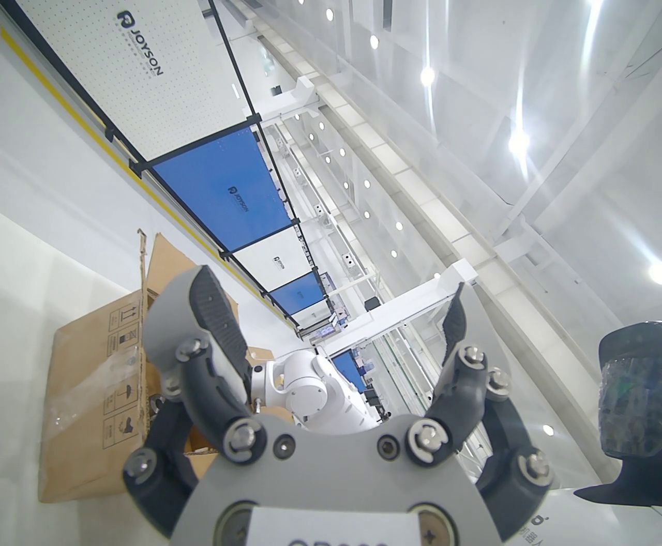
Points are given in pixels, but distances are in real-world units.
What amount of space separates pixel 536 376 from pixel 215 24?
402.39 inches

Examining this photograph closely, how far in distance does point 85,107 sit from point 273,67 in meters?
11.167

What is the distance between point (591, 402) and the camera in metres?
5.978

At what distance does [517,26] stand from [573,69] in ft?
3.996

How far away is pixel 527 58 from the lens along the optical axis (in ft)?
12.801

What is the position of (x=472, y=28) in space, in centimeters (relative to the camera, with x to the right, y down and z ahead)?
(263.5, -476.5, 438.8)

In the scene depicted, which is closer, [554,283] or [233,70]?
[233,70]

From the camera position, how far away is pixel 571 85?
354.8 cm

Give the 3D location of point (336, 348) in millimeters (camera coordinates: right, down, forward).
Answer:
(-9, 2393, 7779)

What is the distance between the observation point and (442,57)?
5.337 m

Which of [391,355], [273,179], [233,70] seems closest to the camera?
[233,70]

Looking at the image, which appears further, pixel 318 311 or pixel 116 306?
pixel 318 311

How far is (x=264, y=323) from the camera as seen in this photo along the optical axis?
396.8 cm

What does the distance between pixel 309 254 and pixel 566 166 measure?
5216 millimetres

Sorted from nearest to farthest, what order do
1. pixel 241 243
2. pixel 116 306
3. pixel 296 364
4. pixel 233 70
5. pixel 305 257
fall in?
pixel 116 306 < pixel 296 364 < pixel 233 70 < pixel 241 243 < pixel 305 257

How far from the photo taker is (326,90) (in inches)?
379.88

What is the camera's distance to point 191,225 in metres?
2.784

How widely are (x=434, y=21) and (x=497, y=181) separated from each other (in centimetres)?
388.1

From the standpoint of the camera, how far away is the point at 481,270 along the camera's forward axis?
288.87 inches

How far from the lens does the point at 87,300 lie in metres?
0.435

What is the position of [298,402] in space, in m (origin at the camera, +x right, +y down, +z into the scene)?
(-0.066, 0.221, 0.418)

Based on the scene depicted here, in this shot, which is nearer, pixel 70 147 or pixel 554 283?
pixel 70 147

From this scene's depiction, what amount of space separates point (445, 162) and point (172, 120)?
7285 millimetres
